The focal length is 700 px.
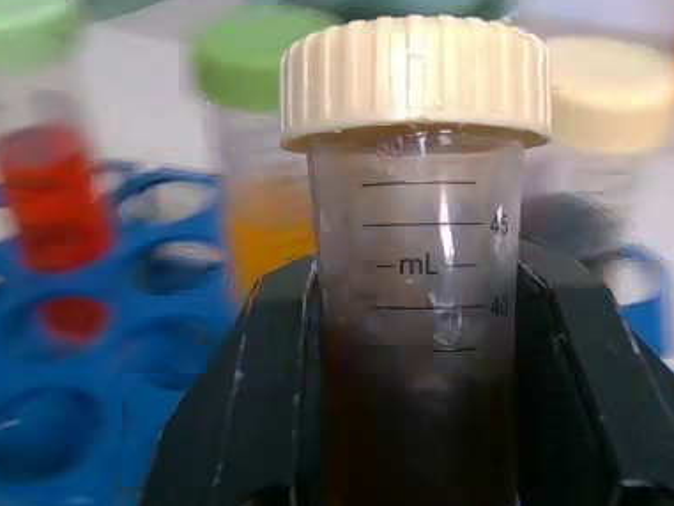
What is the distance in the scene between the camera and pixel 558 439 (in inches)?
2.71

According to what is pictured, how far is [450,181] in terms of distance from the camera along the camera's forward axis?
0.076 m

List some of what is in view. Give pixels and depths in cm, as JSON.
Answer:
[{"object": "brown test tube", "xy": [418, 340], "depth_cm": 7.7}]

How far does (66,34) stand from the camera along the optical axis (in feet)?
0.559

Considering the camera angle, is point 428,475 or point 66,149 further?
point 66,149

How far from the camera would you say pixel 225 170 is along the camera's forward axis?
157 millimetres

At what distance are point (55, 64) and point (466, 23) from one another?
12.7 centimetres

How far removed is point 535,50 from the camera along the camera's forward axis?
8.1cm

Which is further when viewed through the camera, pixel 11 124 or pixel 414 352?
pixel 11 124

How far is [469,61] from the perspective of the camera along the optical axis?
7.5cm

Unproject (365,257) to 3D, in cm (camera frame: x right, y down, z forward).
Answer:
(0.3, 0.0, 7.9)

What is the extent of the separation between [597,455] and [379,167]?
0.119 feet

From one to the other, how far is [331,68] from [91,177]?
13.7 cm

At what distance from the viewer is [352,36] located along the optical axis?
0.075 m

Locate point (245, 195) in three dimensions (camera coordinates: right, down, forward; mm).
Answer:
(-21, -13, 157)

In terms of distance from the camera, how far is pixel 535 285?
3.19 inches

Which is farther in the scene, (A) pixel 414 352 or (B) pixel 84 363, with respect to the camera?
(B) pixel 84 363
